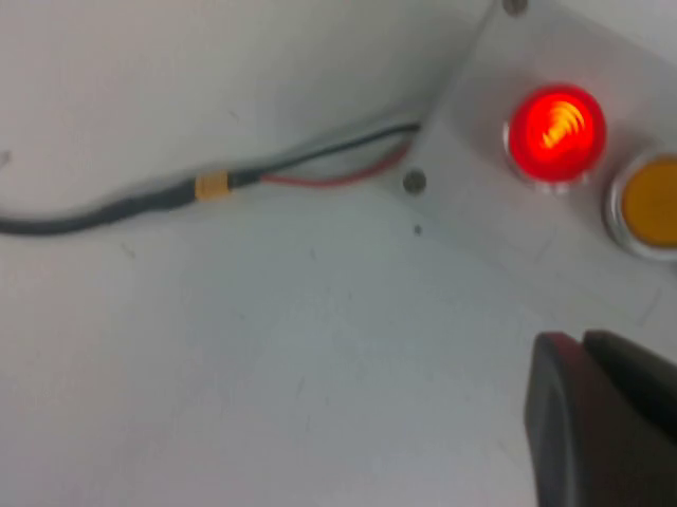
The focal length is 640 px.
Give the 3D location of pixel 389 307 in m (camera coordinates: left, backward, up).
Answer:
(-0.025, -0.270, -0.020)

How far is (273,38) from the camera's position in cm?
28.1

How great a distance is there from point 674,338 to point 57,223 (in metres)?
0.26

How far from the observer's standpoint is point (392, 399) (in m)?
0.27

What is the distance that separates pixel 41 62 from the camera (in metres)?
0.31

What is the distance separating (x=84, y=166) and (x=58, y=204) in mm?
22

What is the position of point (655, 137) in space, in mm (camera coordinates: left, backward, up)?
(-92, -183, 35)

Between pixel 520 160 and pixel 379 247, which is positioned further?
pixel 379 247

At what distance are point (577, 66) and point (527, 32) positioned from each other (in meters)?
0.02

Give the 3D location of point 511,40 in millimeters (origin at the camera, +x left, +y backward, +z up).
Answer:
(-54, -193, 66)

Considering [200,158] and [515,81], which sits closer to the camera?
[515,81]

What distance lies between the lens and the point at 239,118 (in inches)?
11.21

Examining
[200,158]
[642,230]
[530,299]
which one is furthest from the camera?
[200,158]

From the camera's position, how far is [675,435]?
0.07m

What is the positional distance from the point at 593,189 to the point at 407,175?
54 mm

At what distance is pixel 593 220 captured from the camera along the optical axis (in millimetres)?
187

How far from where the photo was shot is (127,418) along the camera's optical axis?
29.9 cm

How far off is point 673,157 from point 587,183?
0.02 meters

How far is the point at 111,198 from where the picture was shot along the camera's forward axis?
300mm

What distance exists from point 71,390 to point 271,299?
0.357ft

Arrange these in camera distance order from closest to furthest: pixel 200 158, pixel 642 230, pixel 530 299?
pixel 642 230
pixel 530 299
pixel 200 158

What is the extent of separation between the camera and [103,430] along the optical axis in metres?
0.30

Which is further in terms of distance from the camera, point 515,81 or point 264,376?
point 264,376
